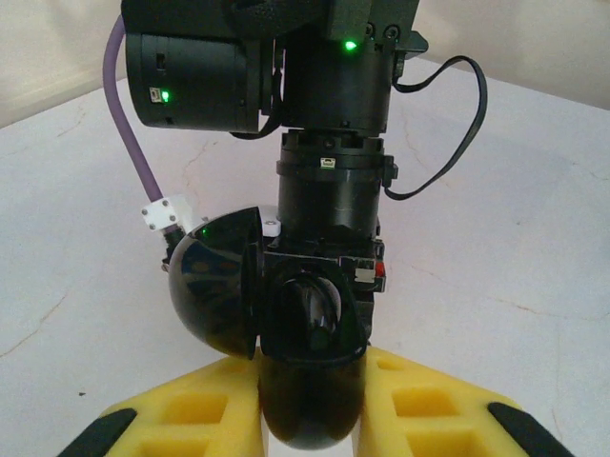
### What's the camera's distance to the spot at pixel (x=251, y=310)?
Depth: 7 centimeters.

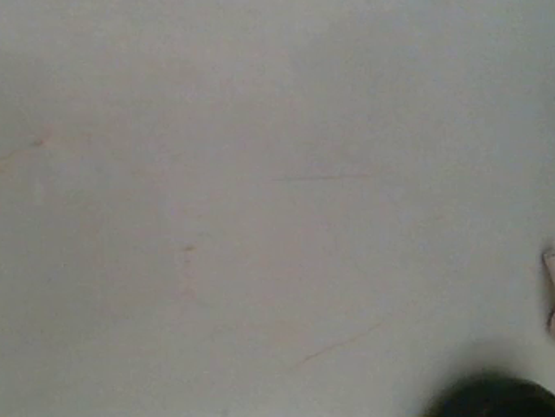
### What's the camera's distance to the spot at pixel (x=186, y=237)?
Depth: 15 centimeters.

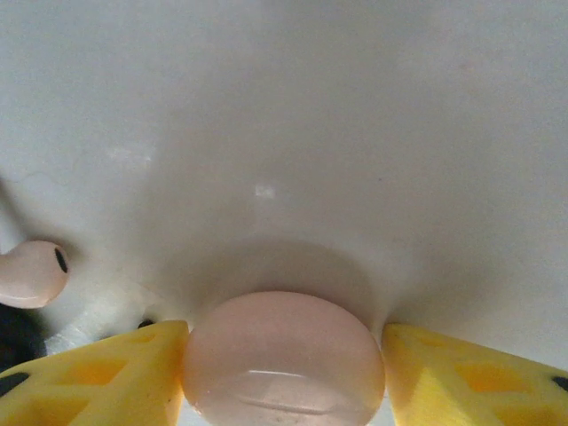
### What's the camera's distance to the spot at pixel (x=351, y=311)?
Depth: 9 centimeters.

